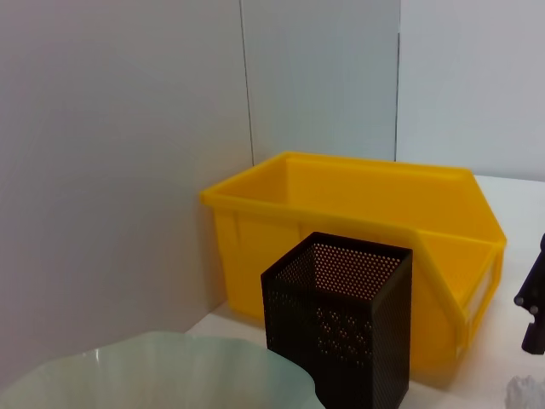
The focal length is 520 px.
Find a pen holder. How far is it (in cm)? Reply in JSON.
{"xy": [336, 323], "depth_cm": 29.3}
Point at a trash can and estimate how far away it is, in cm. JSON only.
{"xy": [366, 221], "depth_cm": 35.0}
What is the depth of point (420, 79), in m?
0.786
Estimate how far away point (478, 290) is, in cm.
38.5
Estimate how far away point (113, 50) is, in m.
0.349
